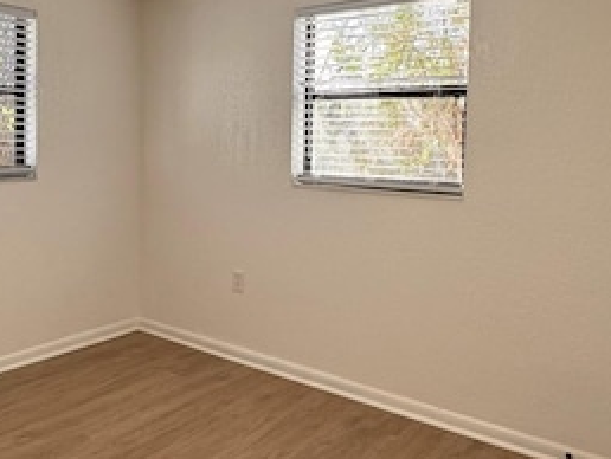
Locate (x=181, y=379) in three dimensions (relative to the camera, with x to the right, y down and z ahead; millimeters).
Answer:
(-710, 809, 3512)

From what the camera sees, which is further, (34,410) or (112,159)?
(112,159)

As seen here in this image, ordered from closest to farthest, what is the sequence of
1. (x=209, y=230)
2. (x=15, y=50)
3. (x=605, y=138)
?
1. (x=605, y=138)
2. (x=15, y=50)
3. (x=209, y=230)

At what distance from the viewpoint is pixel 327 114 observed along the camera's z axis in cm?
344

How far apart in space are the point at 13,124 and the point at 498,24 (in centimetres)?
257

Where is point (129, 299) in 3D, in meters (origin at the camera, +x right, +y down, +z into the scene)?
(-1.23, 0.46, 4.24)

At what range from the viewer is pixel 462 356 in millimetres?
3136

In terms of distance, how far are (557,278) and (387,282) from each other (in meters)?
0.78

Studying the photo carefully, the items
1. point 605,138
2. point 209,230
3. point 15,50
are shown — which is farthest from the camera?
point 209,230

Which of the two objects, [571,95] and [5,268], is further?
[5,268]

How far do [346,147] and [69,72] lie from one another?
67.6 inches

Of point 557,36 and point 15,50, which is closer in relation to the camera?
point 557,36

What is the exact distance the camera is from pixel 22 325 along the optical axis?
3.53 meters

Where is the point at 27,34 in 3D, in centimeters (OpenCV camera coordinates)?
(-160, -112, 333)

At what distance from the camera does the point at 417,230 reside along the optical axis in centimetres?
319

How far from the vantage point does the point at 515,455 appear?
2979mm

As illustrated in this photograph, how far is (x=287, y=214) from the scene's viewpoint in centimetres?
359

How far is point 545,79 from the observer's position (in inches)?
110

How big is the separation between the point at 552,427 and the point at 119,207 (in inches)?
106

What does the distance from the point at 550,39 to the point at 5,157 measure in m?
2.80

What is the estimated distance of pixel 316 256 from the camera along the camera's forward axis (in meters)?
3.52

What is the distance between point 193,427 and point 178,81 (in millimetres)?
2085

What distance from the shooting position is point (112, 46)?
12.6 ft
